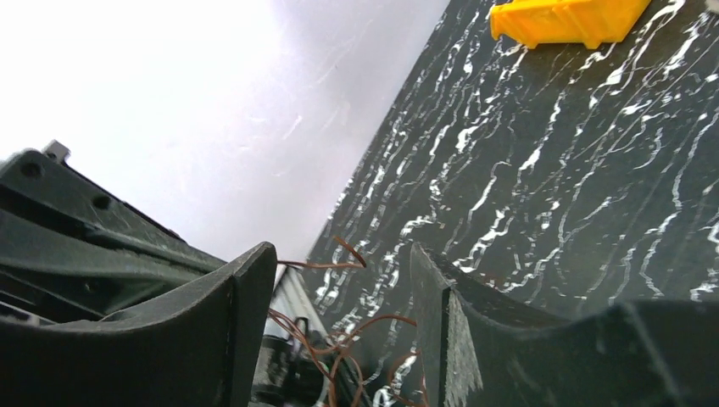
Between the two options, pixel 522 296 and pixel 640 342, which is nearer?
pixel 640 342

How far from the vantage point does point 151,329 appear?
60mm

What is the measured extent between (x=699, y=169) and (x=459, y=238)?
0.745ft

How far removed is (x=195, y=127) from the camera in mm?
652

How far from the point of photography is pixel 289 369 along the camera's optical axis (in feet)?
1.524

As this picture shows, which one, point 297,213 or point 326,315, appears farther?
point 297,213

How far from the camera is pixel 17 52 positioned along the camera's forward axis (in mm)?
532

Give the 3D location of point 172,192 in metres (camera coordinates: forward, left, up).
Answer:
(0.670, 0.343, 0.026)

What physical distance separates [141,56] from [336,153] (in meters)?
0.378

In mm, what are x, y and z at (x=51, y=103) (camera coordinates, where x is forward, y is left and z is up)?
(563, 478, 161)

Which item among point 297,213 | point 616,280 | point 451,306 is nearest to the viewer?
point 451,306

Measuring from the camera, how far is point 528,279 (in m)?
0.351

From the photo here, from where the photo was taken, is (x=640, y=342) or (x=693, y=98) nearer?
(x=640, y=342)

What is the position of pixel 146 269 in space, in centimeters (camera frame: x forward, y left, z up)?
(17.3, 10.1, -2.9)

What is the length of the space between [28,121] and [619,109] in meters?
0.787

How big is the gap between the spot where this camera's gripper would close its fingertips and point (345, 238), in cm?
51.8

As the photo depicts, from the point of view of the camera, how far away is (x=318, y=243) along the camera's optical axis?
746 mm

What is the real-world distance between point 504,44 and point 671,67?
9.59 inches

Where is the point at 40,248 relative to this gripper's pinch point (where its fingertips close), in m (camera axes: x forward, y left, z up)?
(0.014, 0.136, -0.001)

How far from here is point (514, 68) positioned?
1.608 ft

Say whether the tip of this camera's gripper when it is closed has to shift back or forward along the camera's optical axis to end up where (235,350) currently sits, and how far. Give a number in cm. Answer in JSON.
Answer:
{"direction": "back", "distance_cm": 5.2}

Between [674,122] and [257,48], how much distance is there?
23.74 inches

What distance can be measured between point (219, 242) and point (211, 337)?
69.9 cm

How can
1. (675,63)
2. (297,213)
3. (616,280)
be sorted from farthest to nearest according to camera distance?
(297,213) > (675,63) > (616,280)

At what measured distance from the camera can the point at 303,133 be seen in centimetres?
73.0

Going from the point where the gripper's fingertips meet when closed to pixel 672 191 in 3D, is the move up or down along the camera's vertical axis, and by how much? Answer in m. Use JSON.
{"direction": "up", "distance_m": 0.030}

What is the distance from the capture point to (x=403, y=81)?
0.739m
